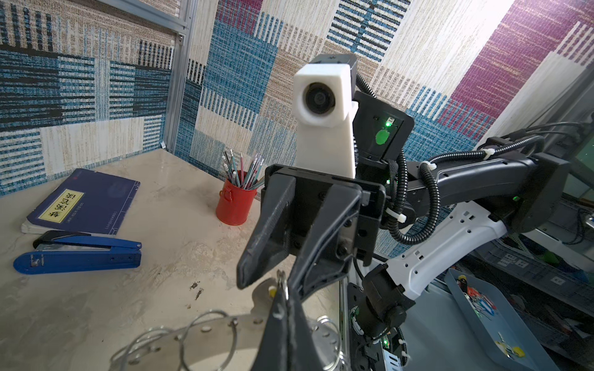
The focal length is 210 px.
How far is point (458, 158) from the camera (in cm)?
30.6
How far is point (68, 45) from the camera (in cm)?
42.2
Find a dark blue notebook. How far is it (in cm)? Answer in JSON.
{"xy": [87, 205], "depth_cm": 43.6}
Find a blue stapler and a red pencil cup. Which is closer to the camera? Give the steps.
Blue stapler: at (66, 251), depth: about 33.2 cm
Red pencil cup: at (236, 200), depth: about 54.2 cm
Compare the depths: 33.2 < 54.2
Closer: blue stapler
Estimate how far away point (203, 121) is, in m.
0.75
